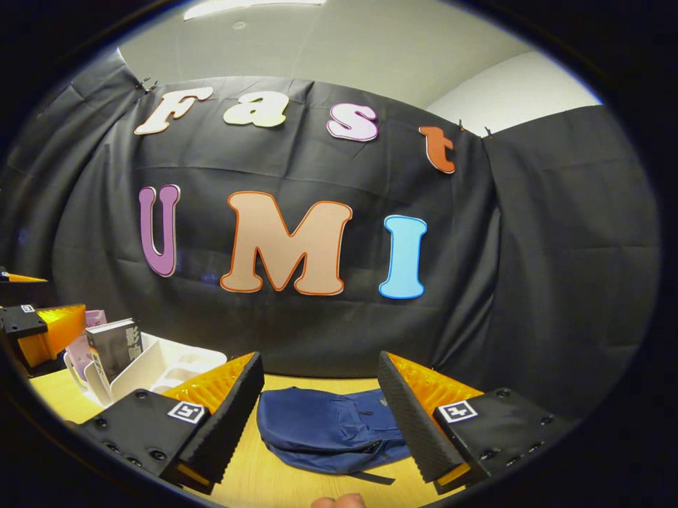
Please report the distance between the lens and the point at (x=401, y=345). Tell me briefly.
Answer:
Somewhere near 690 mm.
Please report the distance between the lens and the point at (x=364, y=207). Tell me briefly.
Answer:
Somewhere near 684 mm.
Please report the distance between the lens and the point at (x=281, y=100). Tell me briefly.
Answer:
Somewhere near 580 mm.
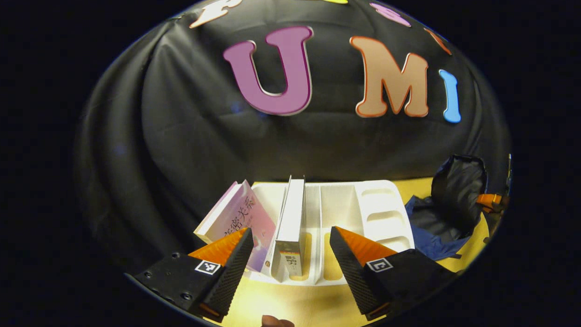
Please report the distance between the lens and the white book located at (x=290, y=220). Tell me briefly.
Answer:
Somewhere near 170 mm.
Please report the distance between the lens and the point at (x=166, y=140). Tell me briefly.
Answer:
Somewhere near 385 mm.
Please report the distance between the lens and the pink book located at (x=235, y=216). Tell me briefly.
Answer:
Somewhere near 219 mm.
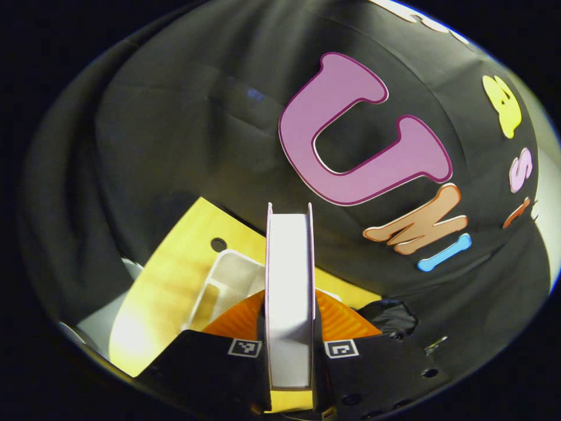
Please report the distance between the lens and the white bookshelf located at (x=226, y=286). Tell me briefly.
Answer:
Somewhere near 429 mm.
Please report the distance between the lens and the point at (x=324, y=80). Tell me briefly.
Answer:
Somewhere near 257 mm.
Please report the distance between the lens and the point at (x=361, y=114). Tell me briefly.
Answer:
Somewhere near 279 mm.
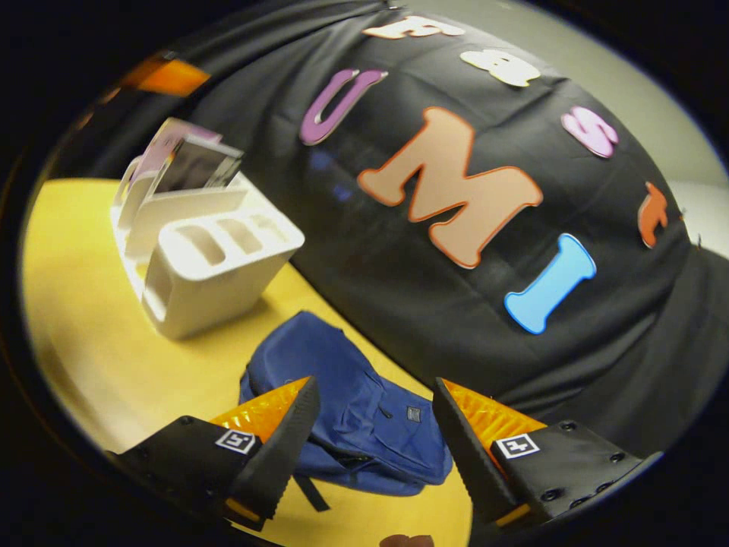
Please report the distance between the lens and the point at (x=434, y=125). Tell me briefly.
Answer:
Somewhere near 432 mm.
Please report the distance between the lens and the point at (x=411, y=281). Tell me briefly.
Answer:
Somewhere near 561 mm.
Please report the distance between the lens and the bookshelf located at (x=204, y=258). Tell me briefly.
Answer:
Somewhere near 321 mm.
